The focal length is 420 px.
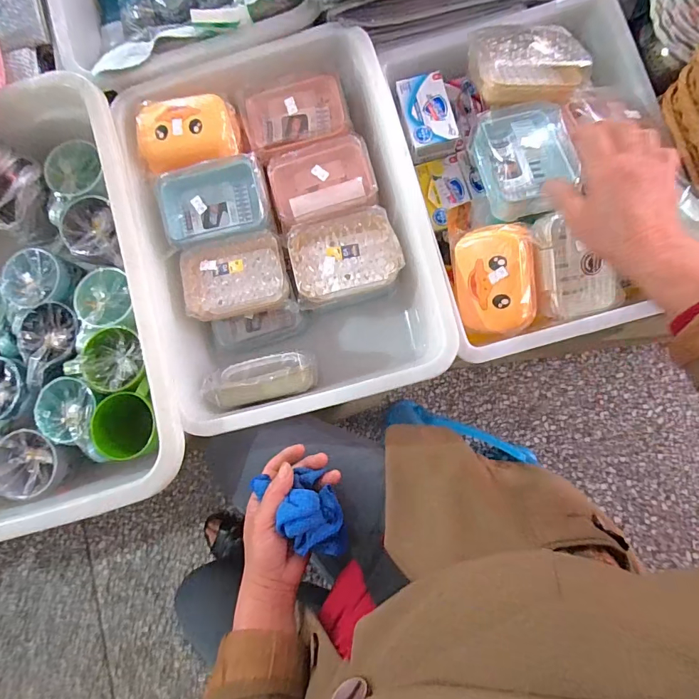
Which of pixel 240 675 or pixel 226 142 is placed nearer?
pixel 240 675

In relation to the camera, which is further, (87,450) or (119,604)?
(119,604)

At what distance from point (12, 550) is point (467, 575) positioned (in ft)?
4.40

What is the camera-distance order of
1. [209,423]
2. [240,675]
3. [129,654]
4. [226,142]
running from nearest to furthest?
[240,675] < [209,423] < [226,142] < [129,654]

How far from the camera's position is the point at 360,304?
617mm

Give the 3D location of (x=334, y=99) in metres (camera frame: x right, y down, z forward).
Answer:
(-0.021, -0.349, 0.583)

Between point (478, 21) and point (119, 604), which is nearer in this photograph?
point (478, 21)

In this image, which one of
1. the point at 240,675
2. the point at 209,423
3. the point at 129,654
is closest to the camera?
the point at 240,675

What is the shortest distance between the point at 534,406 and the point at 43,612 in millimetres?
1367

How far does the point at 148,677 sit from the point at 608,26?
5.189 ft

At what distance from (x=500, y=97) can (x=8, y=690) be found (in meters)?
1.70

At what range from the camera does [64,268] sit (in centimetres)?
57.4

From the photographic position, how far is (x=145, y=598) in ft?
3.51

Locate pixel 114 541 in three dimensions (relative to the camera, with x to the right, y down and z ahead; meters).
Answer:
(-0.617, 0.503, 1.099)

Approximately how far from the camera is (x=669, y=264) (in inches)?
12.97

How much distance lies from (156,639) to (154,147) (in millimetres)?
1142

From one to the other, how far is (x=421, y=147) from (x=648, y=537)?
40.50 inches

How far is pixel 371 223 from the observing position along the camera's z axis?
521mm

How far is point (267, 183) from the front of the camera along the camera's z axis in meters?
0.56

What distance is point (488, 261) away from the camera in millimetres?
483

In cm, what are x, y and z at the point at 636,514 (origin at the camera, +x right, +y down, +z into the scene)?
(68.1, 39.3, 99.5)

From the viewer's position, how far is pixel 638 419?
1007 millimetres

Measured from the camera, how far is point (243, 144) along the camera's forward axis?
57.0 cm
